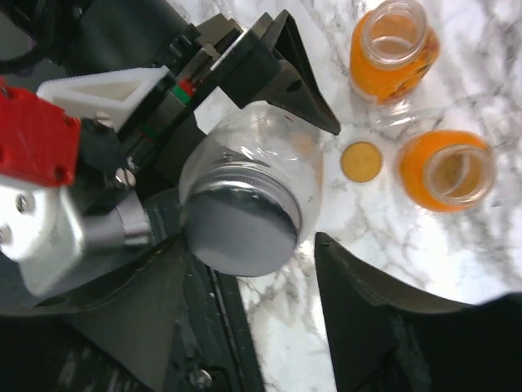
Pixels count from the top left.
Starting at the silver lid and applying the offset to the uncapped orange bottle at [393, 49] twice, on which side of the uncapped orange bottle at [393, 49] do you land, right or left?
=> Right
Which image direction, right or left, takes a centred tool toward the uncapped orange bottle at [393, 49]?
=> Right
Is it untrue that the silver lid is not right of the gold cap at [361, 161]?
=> No
